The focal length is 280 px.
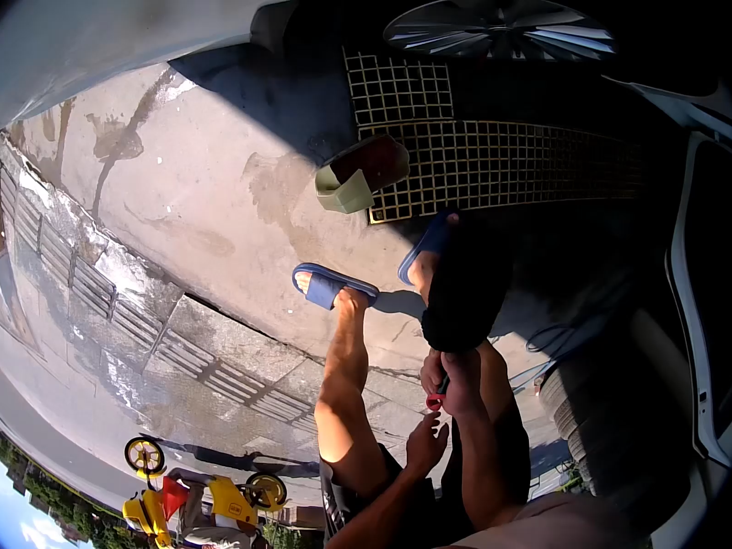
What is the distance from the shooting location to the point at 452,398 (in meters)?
0.332

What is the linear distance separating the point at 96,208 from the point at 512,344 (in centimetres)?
189.5

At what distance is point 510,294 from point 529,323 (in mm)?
254

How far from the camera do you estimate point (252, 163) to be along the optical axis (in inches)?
25.73

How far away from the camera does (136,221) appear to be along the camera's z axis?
2.342 ft

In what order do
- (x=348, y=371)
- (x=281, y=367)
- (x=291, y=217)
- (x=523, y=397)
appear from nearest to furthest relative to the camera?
(x=348, y=371) < (x=291, y=217) < (x=281, y=367) < (x=523, y=397)

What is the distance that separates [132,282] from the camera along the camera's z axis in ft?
2.744

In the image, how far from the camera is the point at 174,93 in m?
0.498

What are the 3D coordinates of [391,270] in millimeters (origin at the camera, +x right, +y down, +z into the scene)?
(80, -12, 870)

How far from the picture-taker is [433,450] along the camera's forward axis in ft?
1.518

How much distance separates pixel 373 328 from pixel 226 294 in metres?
0.588

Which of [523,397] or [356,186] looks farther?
[523,397]

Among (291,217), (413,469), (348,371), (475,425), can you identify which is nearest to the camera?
(475,425)

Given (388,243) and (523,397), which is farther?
(523,397)

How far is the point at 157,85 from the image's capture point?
0.469 meters

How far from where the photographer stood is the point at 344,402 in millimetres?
510

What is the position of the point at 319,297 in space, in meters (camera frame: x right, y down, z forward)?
(-0.140, 0.070, 0.838)

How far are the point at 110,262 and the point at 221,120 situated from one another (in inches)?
30.43

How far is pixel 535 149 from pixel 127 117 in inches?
49.22

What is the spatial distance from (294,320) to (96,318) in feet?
3.411

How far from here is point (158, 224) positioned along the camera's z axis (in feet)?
2.393

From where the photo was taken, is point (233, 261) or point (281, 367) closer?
point (233, 261)

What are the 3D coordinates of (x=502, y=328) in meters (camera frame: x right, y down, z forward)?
(0.616, 0.234, 1.137)
